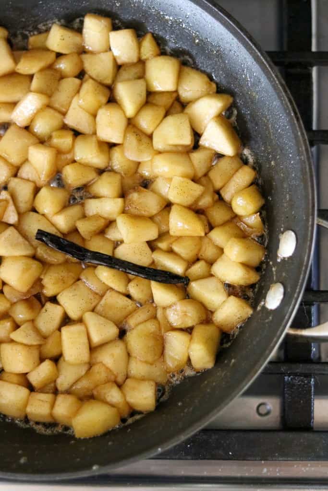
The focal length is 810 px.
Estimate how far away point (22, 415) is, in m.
0.489
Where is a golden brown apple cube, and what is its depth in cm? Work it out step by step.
Pixel: (94, 418)
Edge pixels: (73, 426), (118, 411)
Apparent size = sqrt((118 - 73)**2 + (426 - 411)**2) = 47 px
Physical size ~ 2.8 cm
Depth = focal length * physical size / apparent size = 810 * 2.8 / 47 = 48.3 cm
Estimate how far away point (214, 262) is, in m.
0.501
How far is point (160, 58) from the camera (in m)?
0.510
